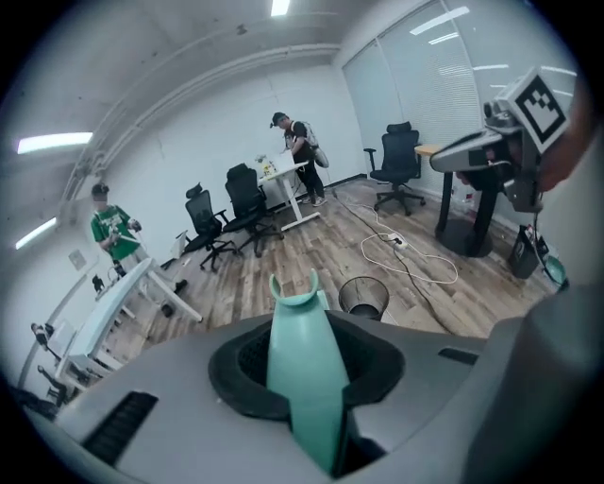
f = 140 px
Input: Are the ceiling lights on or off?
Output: On
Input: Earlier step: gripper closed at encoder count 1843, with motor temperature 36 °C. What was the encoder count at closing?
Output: The encoder count was 1843 when the gripper closed.
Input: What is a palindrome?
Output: A palindrome is a word or phrase that reads the same forwards and backwards.
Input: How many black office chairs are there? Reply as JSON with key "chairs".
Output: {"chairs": 3}
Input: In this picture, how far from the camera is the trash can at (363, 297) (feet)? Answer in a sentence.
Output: Its depth is about 2.7 feet.
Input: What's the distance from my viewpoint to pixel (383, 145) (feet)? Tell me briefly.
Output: Somewhere near 5.4 feet.
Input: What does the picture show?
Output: A fisheye view of an office-like room with a wood-look floor, people standing at white tables, and a teal piece held up close to the camera.
